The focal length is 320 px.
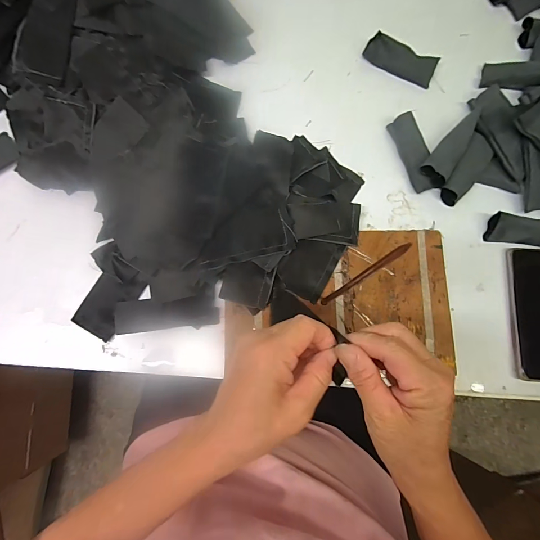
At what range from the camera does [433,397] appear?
19.7cm

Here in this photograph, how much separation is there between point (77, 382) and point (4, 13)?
0.991 meters

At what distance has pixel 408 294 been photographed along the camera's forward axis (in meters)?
0.390

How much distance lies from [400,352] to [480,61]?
1.634 ft

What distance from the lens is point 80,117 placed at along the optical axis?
401mm

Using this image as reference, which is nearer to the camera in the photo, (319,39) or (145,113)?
(145,113)

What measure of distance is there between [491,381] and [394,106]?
15.17 inches

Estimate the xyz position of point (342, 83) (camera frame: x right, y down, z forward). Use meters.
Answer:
(0.104, -0.267, 0.457)

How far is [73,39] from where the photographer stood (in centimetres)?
40.5

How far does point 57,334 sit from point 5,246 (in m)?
0.135

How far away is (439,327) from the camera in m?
0.385

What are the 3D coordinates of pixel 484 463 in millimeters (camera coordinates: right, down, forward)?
(720, 648, 1069)

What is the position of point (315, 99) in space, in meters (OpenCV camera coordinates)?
(0.064, -0.242, 0.452)

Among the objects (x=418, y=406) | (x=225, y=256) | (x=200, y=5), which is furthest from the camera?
(x=200, y=5)

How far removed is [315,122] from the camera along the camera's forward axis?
44.4 cm

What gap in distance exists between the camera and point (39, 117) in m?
0.396

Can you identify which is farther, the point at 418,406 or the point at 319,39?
the point at 319,39

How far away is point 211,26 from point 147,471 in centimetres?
52.3

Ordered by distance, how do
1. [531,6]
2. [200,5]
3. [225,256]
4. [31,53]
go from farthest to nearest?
[531,6]
[200,5]
[31,53]
[225,256]

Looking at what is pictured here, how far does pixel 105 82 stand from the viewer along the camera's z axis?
1.332 ft

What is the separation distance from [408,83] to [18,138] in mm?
533

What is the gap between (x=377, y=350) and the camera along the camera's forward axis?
8.60 inches

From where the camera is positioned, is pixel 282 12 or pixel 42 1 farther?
pixel 282 12
